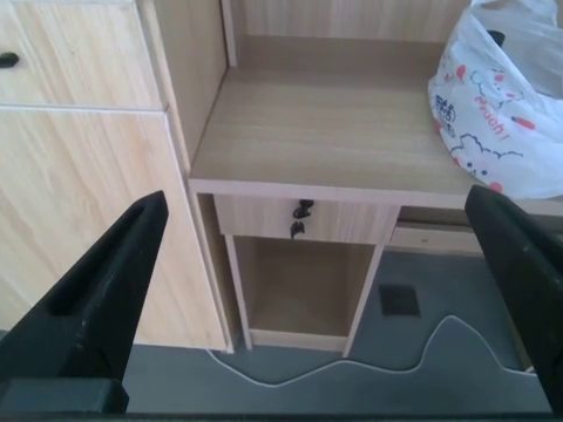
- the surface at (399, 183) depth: 0.511m.
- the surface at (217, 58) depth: 0.621m.
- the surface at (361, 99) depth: 0.630m.
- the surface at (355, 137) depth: 0.568m.
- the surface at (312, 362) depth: 0.949m.
